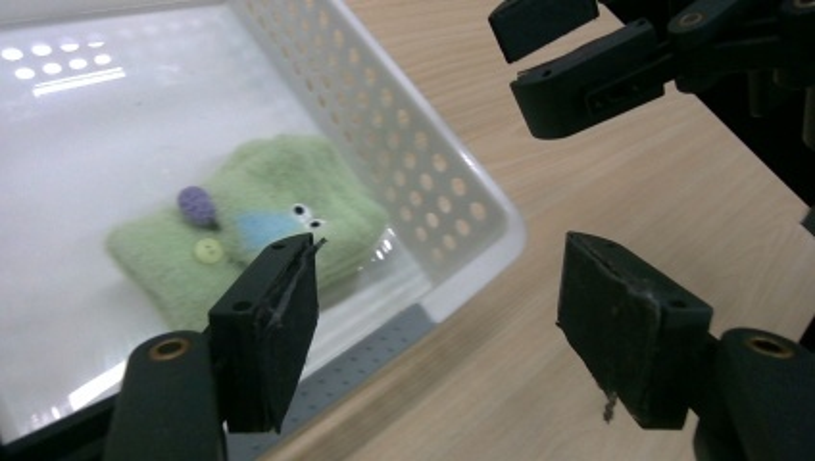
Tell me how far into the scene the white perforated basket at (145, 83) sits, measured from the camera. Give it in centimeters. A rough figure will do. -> roughly 25 cm
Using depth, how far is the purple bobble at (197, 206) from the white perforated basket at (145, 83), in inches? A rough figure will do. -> roughly 5 in
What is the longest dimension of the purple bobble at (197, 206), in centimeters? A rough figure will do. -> roughly 2 cm
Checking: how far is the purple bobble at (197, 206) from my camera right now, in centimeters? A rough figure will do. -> roughly 18 cm
